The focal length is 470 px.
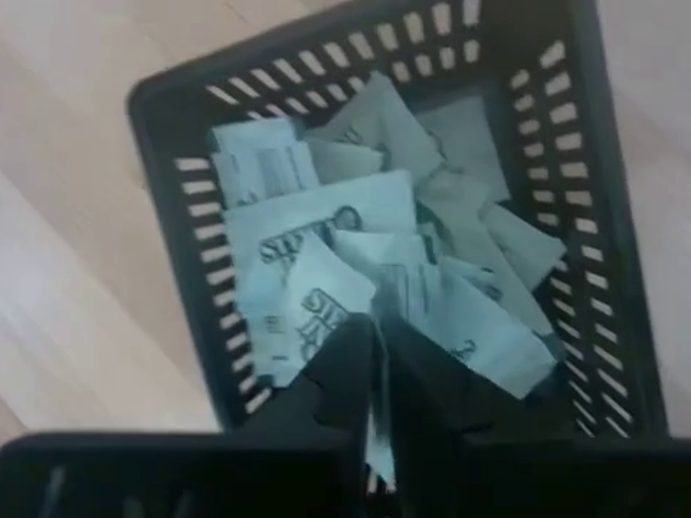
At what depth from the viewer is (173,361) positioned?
200 mm

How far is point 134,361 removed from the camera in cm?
20.5

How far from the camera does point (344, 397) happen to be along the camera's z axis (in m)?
0.066

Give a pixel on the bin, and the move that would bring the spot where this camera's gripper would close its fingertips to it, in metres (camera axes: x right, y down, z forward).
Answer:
(180, 130), offset (-0.054, -0.055, 0.023)

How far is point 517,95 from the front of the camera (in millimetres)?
140

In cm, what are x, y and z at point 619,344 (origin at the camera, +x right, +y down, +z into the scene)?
(6.6, 2.0, 11.4)

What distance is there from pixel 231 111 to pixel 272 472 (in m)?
0.124

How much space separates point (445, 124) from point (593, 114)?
5.9 centimetres

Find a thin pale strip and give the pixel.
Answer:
[380,455]

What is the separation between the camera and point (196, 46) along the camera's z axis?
0.565 ft

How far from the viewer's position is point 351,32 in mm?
114

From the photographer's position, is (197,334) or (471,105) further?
(471,105)

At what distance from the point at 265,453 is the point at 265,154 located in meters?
0.109

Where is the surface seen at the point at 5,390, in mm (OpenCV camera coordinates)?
(-170, 66, 225)

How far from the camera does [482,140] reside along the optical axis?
153 millimetres

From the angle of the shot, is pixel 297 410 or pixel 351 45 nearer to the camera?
pixel 297 410

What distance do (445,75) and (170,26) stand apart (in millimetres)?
105

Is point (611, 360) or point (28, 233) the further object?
point (28, 233)

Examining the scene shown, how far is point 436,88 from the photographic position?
5.93 inches
